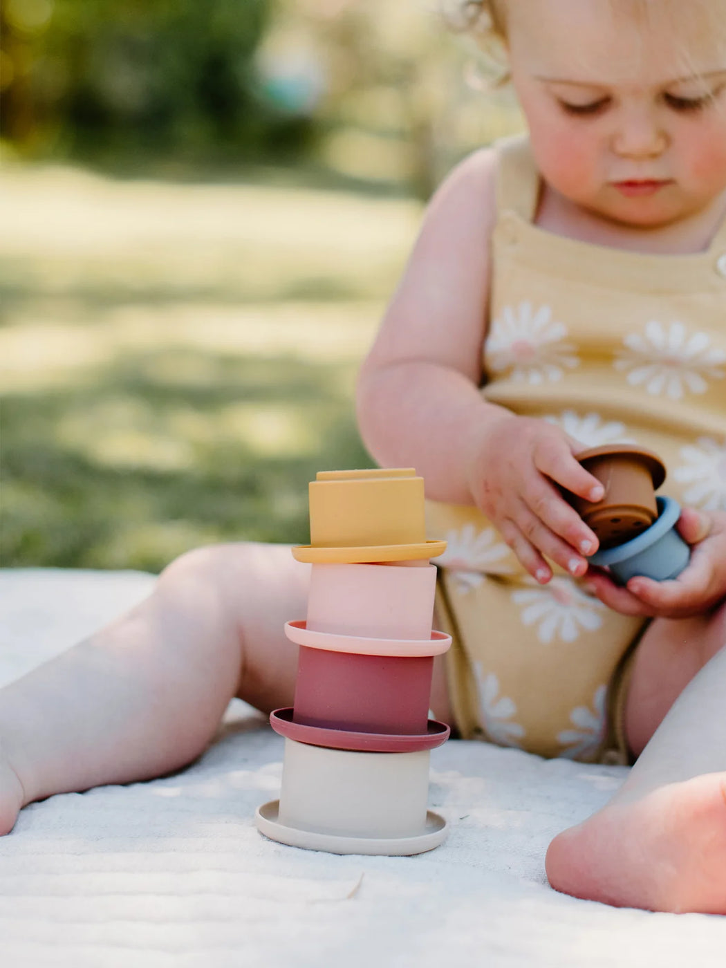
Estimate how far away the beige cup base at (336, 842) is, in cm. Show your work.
Edges: (255, 823), (446, 835)
True span ≈ 8.4 cm
Span in the image = sqrt((446 - 255)^2 + (835 - 823)^2) = 191 px
Focal length ≈ 2670 px
Distance = focal length * true span / span in the image = 2670 * 8.4 / 191 = 117.4 cm
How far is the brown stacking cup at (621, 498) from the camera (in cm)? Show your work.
Edges: (613, 444), (613, 547)
True span ≈ 4.7 cm
Span in the image = 547 - 444 = 103 px
Distance = focal length * true span / span in the image = 2670 * 4.7 / 103 = 121.8 cm
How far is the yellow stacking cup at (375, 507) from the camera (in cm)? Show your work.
Edges: (309, 507), (424, 507)
True span ≈ 5.0 cm
Span in the image = 424 - 309 = 115 px
Distance = focal length * true span / span in the image = 2670 * 5.0 / 115 = 116.1 cm
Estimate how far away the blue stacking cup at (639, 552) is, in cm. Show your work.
Edges: (595, 566), (671, 497)
True span ≈ 4.8 cm
Span in the image = sqrt((671 - 595)^2 + (566 - 497)^2) = 103 px
Distance = focal length * true span / span in the image = 2670 * 4.8 / 103 = 124.4 cm
